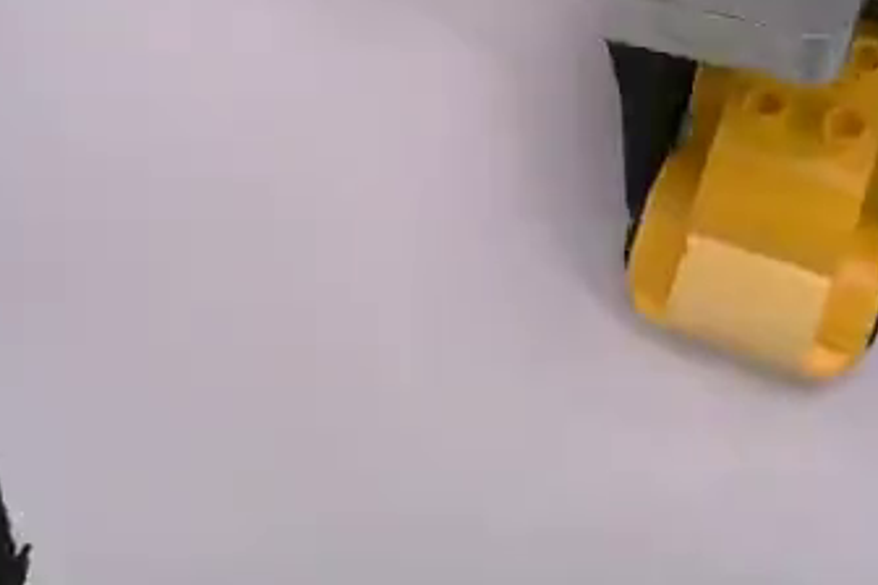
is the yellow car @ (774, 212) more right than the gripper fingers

Yes

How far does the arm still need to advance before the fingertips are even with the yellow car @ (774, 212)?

~12.1 cm

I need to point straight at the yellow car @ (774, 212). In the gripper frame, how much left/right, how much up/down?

5.7 cm to the right / 3.7 cm down

